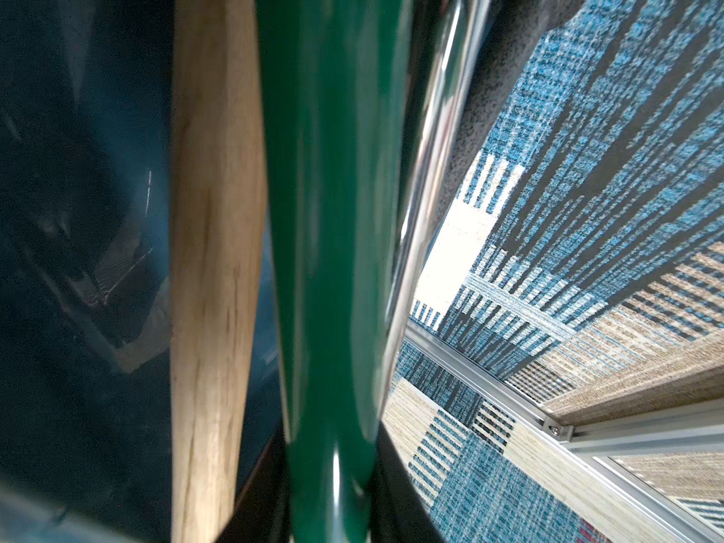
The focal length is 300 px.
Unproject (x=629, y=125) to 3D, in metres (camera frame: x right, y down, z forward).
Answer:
(0.195, -0.101, 0.241)

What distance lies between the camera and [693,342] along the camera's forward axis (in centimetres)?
33.3

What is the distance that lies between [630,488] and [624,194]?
511 mm

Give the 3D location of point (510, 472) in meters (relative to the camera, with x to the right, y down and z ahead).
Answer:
(0.255, 0.327, 0.564)

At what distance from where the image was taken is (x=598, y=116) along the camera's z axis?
0.247 meters

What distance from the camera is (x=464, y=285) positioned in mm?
489

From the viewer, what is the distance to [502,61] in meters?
0.144

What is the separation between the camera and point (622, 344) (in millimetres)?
387

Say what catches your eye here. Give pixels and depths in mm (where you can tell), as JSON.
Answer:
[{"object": "box", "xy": [31, 234], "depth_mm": 86}, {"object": "hoe", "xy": [328, 234]}, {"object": "wooden handle", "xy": [214, 283], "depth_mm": 83}]

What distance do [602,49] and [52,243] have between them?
32.4cm

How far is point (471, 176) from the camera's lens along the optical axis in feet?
1.140

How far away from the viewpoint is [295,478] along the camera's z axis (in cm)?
7.0

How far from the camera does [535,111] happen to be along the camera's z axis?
0.268m

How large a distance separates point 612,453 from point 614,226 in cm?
35.7

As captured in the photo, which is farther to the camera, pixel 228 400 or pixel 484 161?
pixel 484 161

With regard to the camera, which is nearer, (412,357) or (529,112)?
(529,112)

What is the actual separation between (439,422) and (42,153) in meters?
0.646
